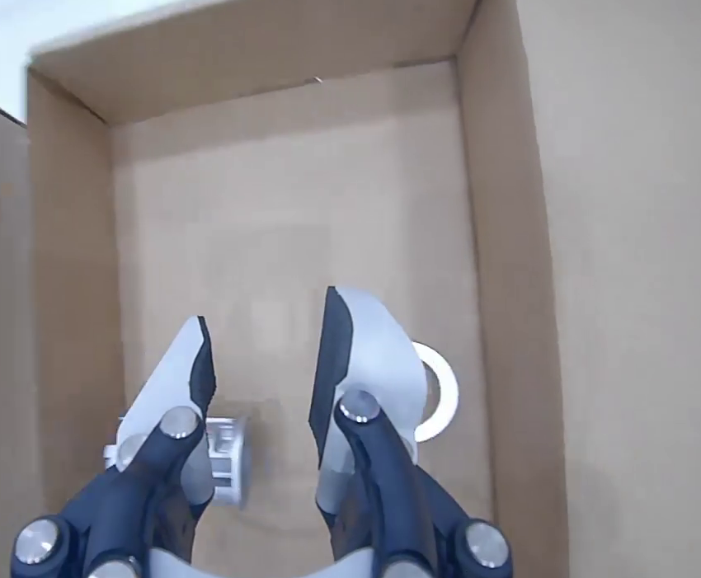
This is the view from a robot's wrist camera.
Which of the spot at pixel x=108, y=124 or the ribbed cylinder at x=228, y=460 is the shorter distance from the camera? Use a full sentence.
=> Measured from the camera, the closer of the spot at pixel x=108, y=124 and the ribbed cylinder at x=228, y=460 is the ribbed cylinder at x=228, y=460.
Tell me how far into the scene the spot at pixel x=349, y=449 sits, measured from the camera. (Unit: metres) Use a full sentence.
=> The distance from the camera to the spot at pixel x=349, y=449 is 0.084 metres.
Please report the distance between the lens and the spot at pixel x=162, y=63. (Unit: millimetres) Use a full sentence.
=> In this image, the depth of the spot at pixel x=162, y=63 is roughly 177 millimetres.
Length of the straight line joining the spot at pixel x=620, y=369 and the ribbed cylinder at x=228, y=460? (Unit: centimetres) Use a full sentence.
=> The ribbed cylinder at x=228, y=460 lies at a distance from the spot at pixel x=620, y=369 of about 15.3 centimetres.
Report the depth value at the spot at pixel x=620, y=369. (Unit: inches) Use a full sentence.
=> The distance from the camera to the spot at pixel x=620, y=369 is 5.4 inches.
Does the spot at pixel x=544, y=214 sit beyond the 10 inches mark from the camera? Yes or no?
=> no
